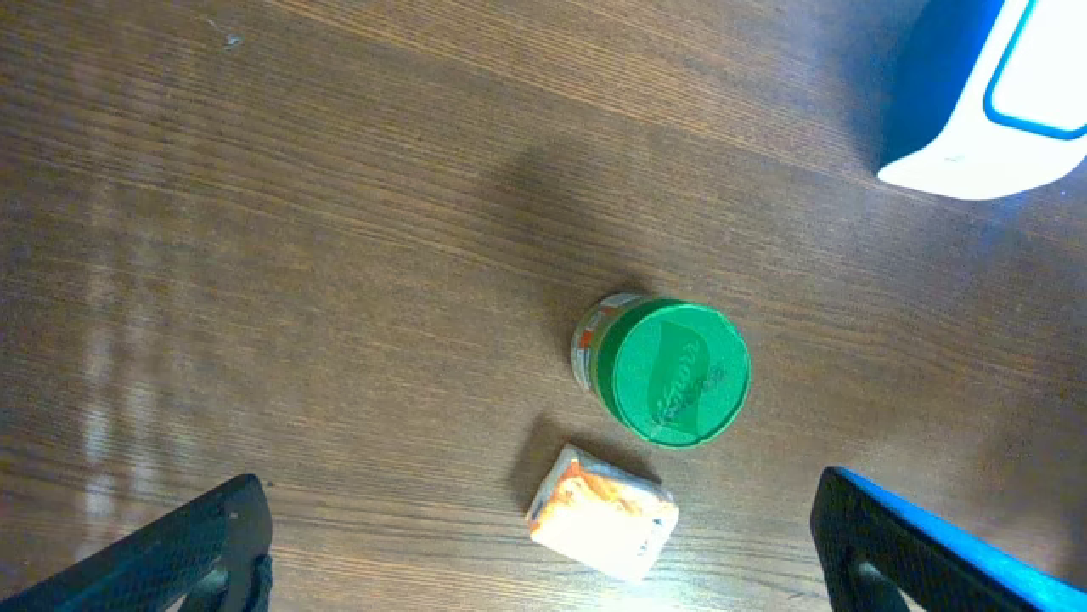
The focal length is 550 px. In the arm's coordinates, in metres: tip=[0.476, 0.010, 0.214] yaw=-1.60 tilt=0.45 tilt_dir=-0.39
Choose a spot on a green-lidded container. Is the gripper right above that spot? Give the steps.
Green-lidded container: at (658, 351)
Where the gripper would land: (476, 352)
Error right in the picture ~ 0.075 m
Error up in the picture ~ 0.010 m
Picture right, in the arm's axes = (cos(yaw), sin(yaw)) = (cos(-1.60), sin(-1.60)) = (-0.029, -1.000)
Picture up, in the arm's axes = (-sin(yaw), cos(yaw)) = (1.000, -0.029)
Move = error right * picture right + error up * picture up = 0.075 * (-0.029, -1.000) + 0.010 * (1.000, -0.029) = (0.008, -0.075) m
New position = tip + move = (0.476, 0.010) + (0.008, -0.075) = (0.484, -0.065) m
Distance to move = sqrt(0.008**2 + (-0.075)**2) = 0.075 m
Lined up (within 0.02 m)? 0.075 >= 0.02, so no
